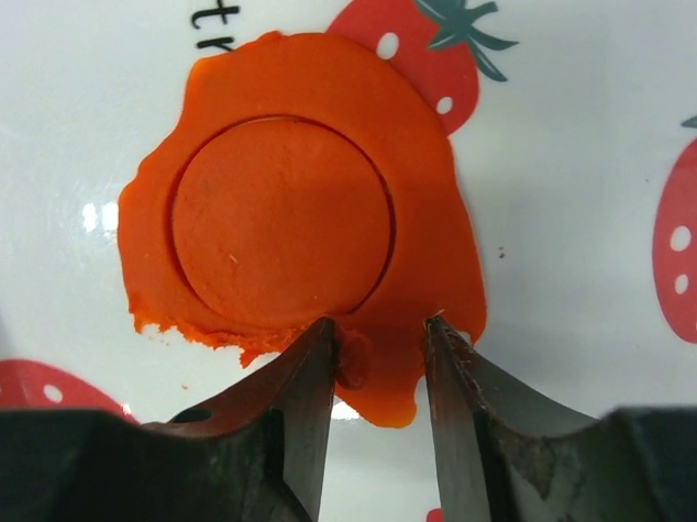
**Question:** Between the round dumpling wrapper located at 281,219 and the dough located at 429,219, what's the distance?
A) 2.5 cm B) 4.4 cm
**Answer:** B

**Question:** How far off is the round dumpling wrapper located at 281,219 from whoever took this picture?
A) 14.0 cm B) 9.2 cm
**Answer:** A

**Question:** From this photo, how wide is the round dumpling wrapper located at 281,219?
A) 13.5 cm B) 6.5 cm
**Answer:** B

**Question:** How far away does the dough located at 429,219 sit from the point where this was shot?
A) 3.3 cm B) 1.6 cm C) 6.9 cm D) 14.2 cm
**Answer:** D

